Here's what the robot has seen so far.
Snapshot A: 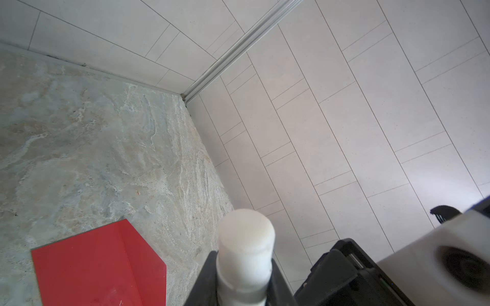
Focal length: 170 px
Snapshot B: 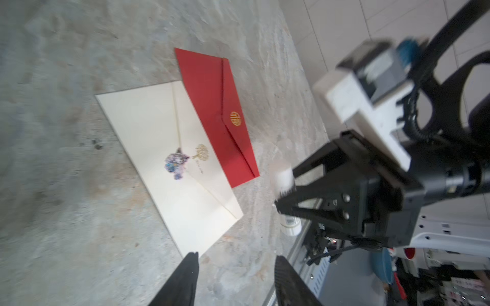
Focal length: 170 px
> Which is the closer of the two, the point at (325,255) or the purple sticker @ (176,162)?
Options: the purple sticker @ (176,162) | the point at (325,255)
the purple sticker @ (176,162)
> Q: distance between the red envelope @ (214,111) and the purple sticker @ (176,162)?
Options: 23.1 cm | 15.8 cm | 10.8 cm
10.8 cm
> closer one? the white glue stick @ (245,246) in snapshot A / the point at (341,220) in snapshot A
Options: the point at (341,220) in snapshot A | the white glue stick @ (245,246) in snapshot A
the white glue stick @ (245,246) in snapshot A
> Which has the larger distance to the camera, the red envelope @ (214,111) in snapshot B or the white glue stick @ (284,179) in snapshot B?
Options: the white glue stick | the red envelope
the red envelope
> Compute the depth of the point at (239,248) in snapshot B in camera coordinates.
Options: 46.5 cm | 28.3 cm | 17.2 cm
28.3 cm
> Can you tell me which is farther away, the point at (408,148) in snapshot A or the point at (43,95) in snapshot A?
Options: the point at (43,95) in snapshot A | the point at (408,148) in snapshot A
the point at (408,148) in snapshot A
